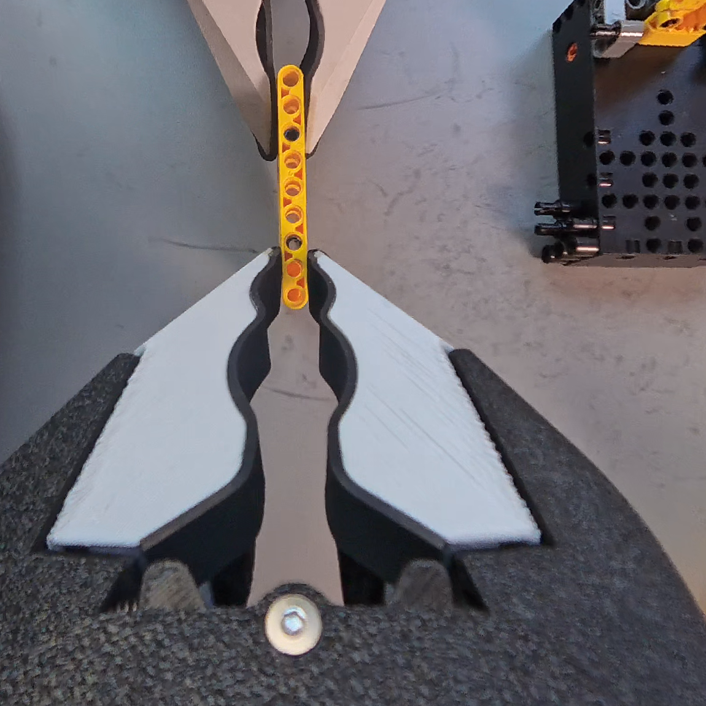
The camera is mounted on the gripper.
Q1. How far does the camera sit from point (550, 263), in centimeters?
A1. 20.6 cm

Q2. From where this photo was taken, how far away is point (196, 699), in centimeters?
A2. 4.8 cm

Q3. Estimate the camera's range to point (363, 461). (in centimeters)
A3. 7.7 cm

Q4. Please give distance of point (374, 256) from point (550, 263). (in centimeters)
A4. 7.1 cm

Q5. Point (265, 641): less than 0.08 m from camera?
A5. yes

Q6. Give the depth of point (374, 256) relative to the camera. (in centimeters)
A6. 19.7 cm

